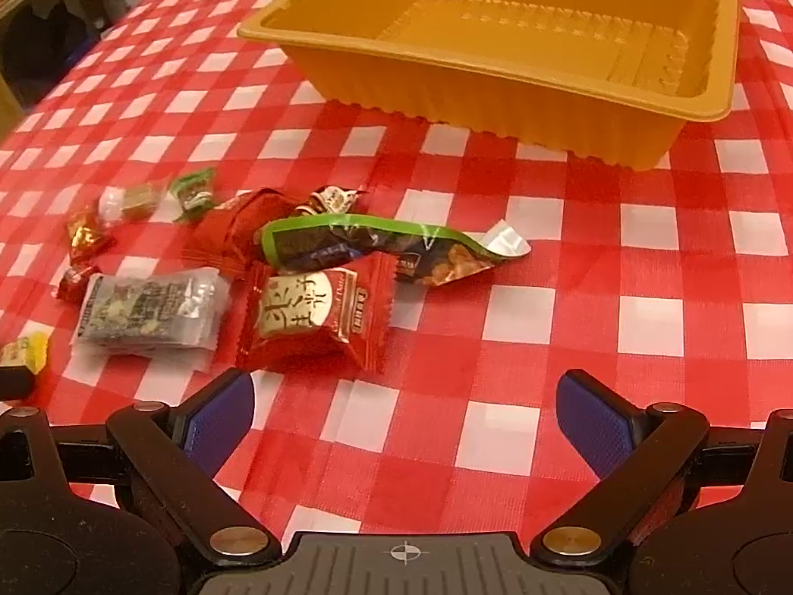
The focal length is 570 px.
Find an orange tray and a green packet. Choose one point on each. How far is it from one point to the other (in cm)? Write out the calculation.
Orange tray: at (580, 39), depth ≈ 36.4 cm
Green packet: at (433, 255), depth ≈ 23.8 cm
Difference across the image ≈ 18.2 cm
Depth difference = 36.4 − 23.8 = 12.6 cm
Distance = √(difference across the image² + depth difference²) = √(18.2² + 12.6²) = 22.1 cm
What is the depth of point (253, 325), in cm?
23.3
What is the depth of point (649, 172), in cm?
27.3
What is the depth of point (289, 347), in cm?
22.4
